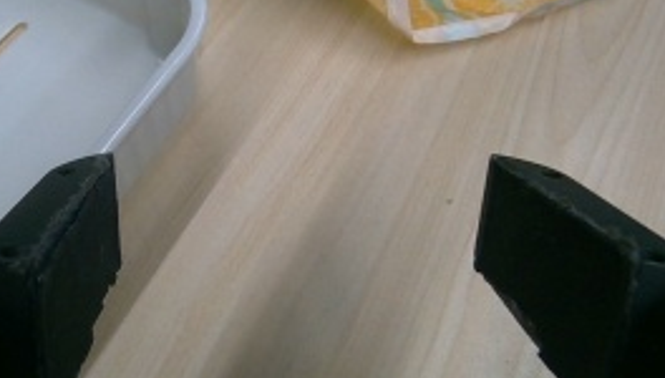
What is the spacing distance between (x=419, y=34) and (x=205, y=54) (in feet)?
0.24

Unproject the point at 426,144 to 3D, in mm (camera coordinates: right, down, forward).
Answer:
(30, -14, 182)

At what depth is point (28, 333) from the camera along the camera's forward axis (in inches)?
2.51

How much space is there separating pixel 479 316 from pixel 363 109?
0.07 metres

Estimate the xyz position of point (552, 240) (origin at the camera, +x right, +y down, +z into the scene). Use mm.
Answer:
(33, 8, 89)

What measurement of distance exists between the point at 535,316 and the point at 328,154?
0.09 metres

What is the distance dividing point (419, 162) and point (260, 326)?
7.2 centimetres

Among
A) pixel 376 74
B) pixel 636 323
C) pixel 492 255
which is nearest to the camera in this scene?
pixel 636 323

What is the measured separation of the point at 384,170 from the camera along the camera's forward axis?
0.578 feet

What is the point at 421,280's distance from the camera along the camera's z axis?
16.4 centimetres

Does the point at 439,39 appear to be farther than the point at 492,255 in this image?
Yes

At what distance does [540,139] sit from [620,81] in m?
0.04

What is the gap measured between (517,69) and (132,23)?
0.14 meters

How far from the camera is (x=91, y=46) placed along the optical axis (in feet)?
0.57

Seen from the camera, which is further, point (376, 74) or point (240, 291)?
point (376, 74)

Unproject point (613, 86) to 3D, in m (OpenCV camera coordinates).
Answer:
(0.096, -0.036, 0.203)

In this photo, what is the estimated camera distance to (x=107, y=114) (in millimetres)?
166

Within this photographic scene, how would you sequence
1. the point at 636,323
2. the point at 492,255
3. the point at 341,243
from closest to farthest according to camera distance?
the point at 636,323 → the point at 492,255 → the point at 341,243

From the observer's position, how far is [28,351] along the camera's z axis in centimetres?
6.4

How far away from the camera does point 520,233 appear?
96 mm

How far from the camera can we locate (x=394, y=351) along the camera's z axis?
0.15 meters

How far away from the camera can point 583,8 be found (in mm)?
216

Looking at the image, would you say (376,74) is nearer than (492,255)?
No
